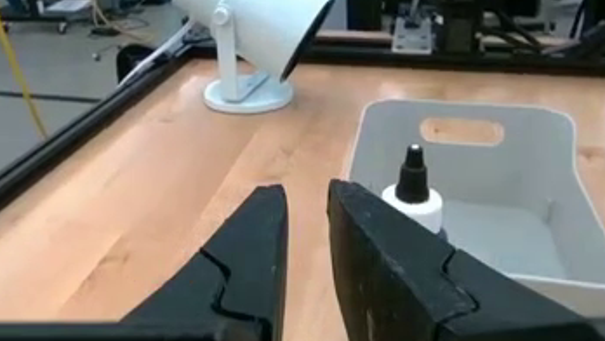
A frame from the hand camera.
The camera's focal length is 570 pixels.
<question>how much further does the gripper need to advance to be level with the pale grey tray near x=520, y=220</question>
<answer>257 mm.</answer>
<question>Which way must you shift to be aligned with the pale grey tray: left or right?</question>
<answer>Right.</answer>
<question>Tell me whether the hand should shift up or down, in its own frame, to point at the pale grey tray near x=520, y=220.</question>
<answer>Down.</answer>
